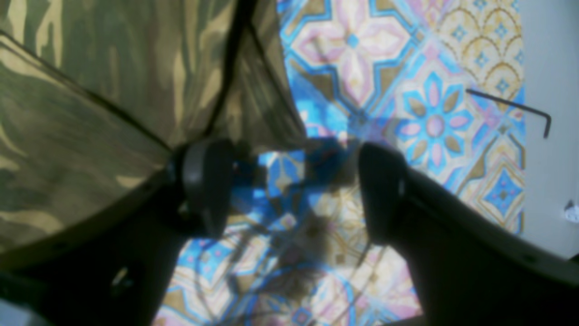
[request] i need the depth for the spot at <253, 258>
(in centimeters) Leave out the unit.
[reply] 18.1
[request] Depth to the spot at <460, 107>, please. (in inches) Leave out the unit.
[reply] 7.6
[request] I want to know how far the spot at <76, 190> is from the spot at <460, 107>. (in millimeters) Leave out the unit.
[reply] 276
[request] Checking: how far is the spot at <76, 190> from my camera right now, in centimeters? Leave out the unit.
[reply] 15.2
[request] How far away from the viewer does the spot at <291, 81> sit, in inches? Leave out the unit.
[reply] 6.6
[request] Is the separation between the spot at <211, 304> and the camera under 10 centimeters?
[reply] nope
